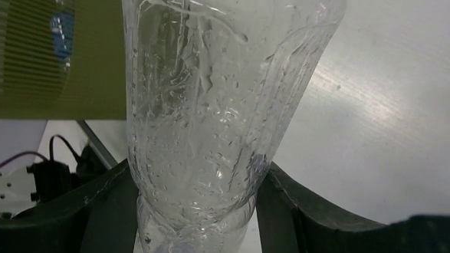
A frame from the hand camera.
The separation between the fingertips and the bottle at column 232, row 19 measures 8.1 cm.
